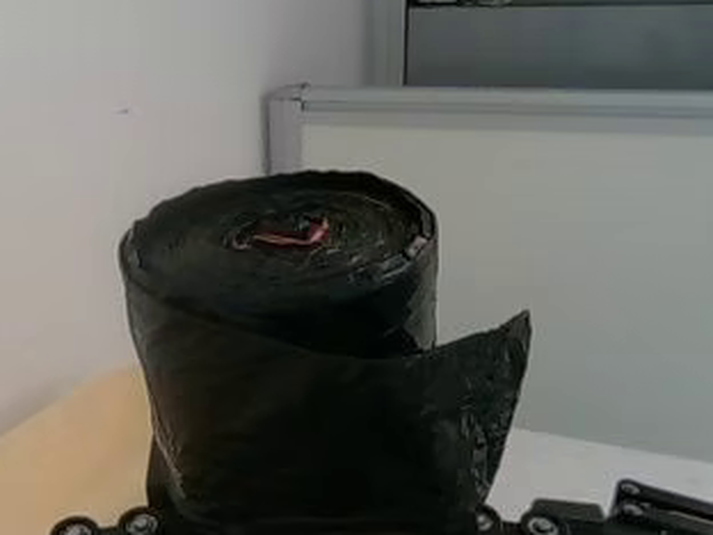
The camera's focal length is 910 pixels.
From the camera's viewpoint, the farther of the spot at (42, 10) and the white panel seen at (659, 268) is the white panel seen at (659, 268).
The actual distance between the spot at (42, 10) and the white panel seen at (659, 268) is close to 21.9 in.
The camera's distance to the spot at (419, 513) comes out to 5.4 in.
